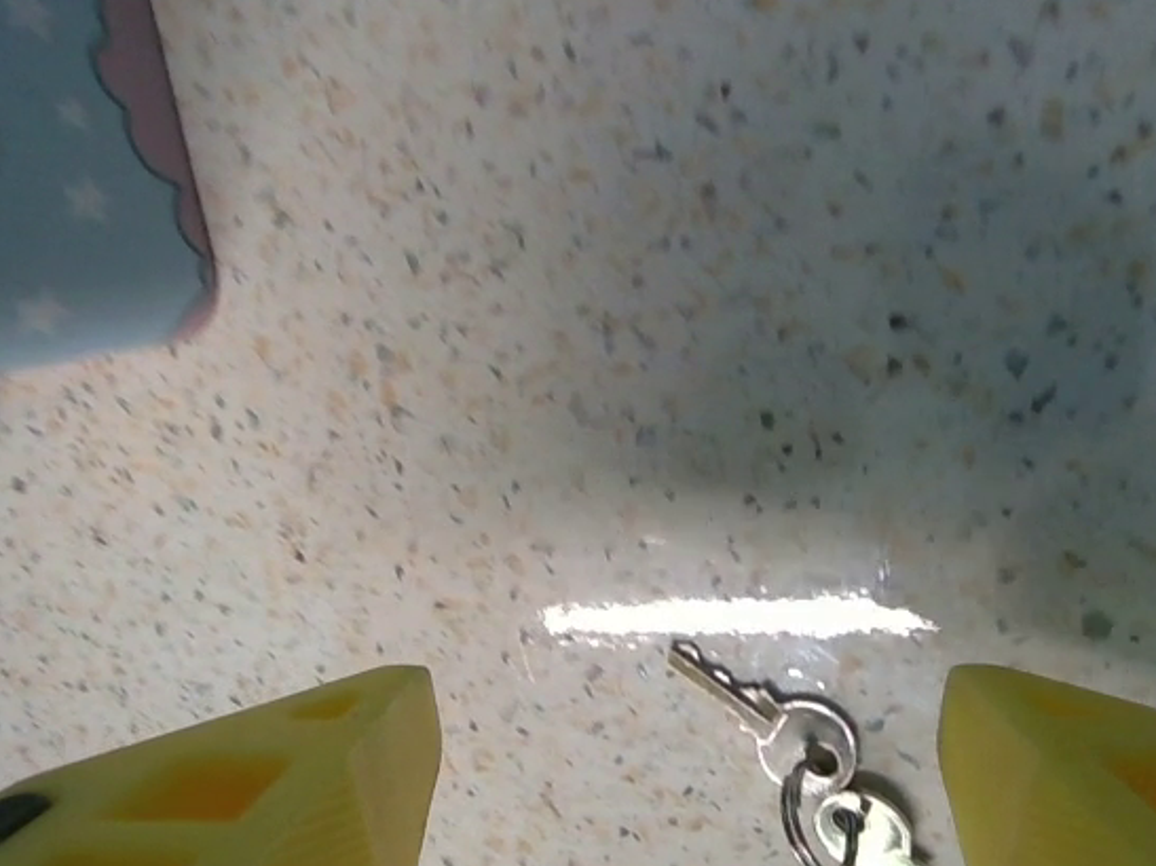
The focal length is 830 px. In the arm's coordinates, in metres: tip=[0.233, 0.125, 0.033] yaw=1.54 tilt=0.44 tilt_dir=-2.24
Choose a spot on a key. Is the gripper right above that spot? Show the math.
Key: at (736, 691)
Where the gripper would land: (751, 610)
Gap right in the image ≈ -0.002 m
Gap up in the image ≈ -0.013 m
Image right, in the arm's axes = (cos(yaw), sin(yaw)) = (cos(1.54), sin(1.54)) = (0.031, 1.000)
Image up, in the arm's axes = (-sin(yaw), cos(yaw)) = (-1.000, 0.031)
Move = gap right × image right + gap up × image up = -0.002 × (0.031, 1.000) + (-0.013) × (-1.000, 0.031) = (0.013, -0.002) m
Goal = tip + move = (0.233, 0.125) + (0.013, -0.002) = (0.246, 0.123) m
Distance to move = √(0.013² + (-0.002)²) = 0.013 m
Lined up (within 0.02 m)? 0.013 < 0.02, so yes
